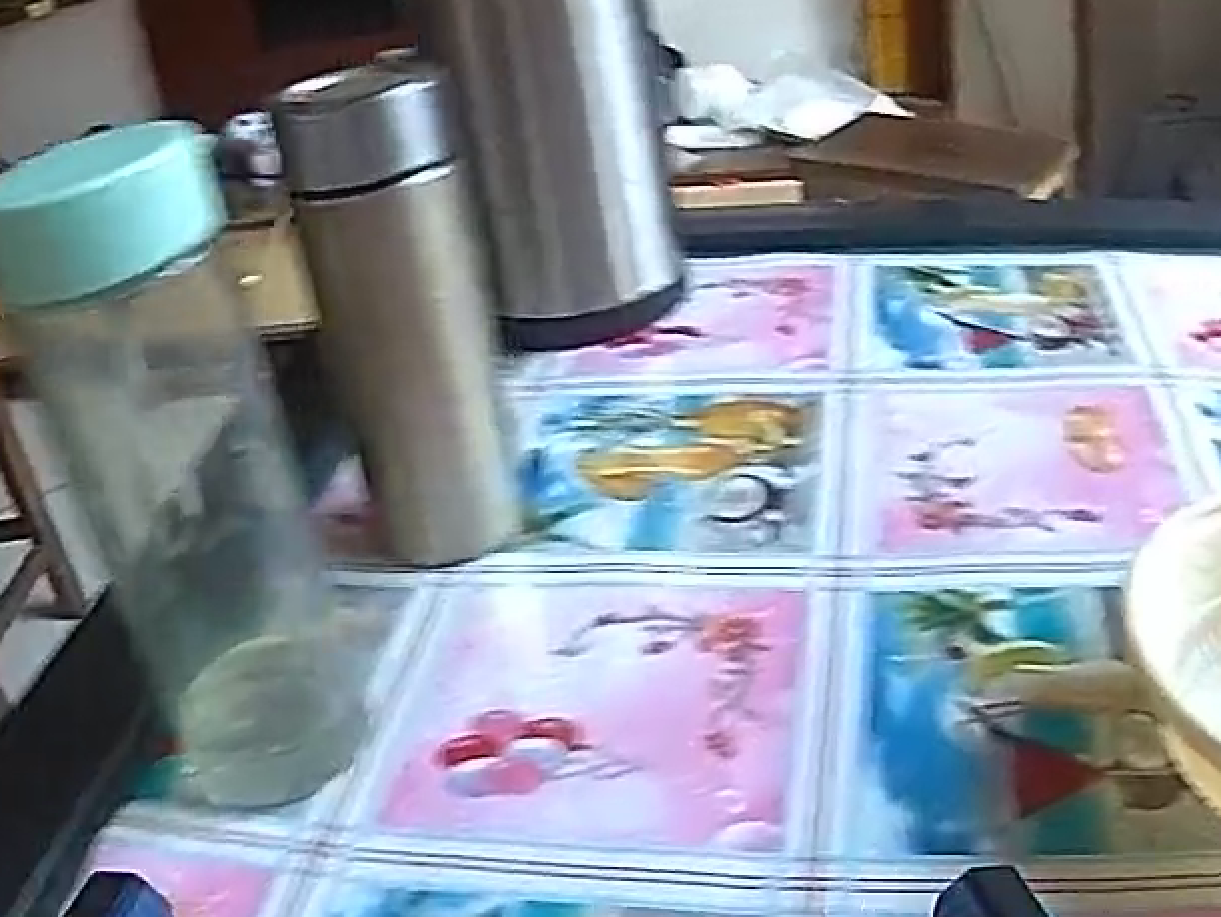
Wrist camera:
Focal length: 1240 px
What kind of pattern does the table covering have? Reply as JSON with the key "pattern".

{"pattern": "grid of printed picture panels"}

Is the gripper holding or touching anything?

No, the gripper isn't holding or touching anything that can be seen.

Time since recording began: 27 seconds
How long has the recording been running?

27 seconds

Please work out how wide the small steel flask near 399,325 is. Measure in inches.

2.4in

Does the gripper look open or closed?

The gripper looks open, with its two tips far apart.

